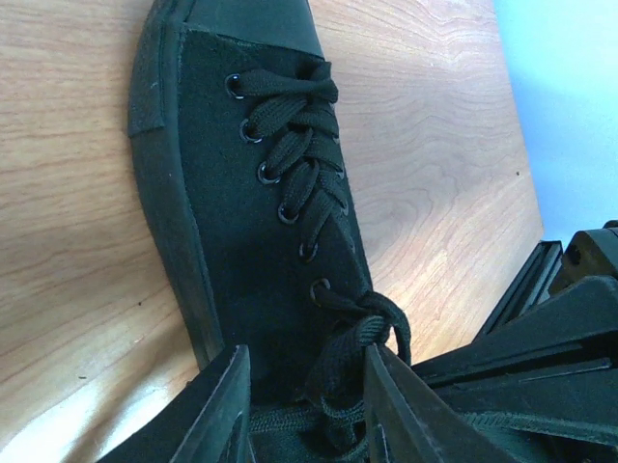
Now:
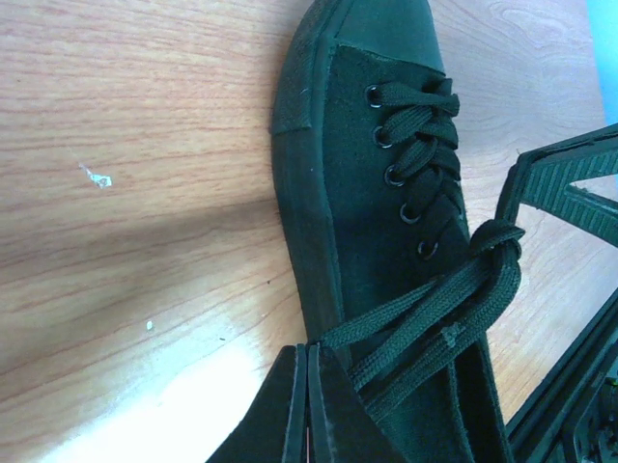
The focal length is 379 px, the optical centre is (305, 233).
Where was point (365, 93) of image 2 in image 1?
[225, 83]
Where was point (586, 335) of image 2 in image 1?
[506, 300]
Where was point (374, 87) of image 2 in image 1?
[234, 76]
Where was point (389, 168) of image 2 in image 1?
[262, 165]
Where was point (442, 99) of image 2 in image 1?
[314, 85]
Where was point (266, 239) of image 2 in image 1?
[133, 256]
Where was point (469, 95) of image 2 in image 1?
[370, 75]
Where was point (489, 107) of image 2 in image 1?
[393, 87]
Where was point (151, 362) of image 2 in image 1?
out of view
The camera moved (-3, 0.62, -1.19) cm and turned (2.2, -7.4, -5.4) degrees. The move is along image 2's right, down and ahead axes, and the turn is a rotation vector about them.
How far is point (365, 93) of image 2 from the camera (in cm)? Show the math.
Match in image 1: (225, 83)
Lens distortion: small
With the camera's turn undone = (225, 83) rotated by (-2.2, 7.4, 5.4) degrees = (289, 97)
Disparity in x = 289 − 365 = -76 px
Pixels from centre = 289 − 305 = -16 px
Depth = (focal length × move right − pixels from centre × move ahead) ÷ disparity = (379 × (-3) − (-16) × (-1.19)) ÷ (-76) = (-1137 − 19.04) ÷ (-76) = -1156.04 ÷ (-76) = 15.2 cm
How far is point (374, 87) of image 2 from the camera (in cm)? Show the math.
Match in image 1: (234, 76)
Lens distortion: small
With the camera's turn undone = (234, 76) rotated by (-2.2, 7.4, 5.4) degrees = (298, 91)
Disparity in x = 298 − 374 = -76 px
Pixels from centre = 298 − 305 = -7 px
Depth = (focal length × move right − pixels from centre × move ahead) ÷ disparity = (379 × (-3) − (-7) × (-1.19)) ÷ (-76) = (-1137 − 8.33) ÷ (-76) = -1145.33 ÷ (-76) = 15.1 cm
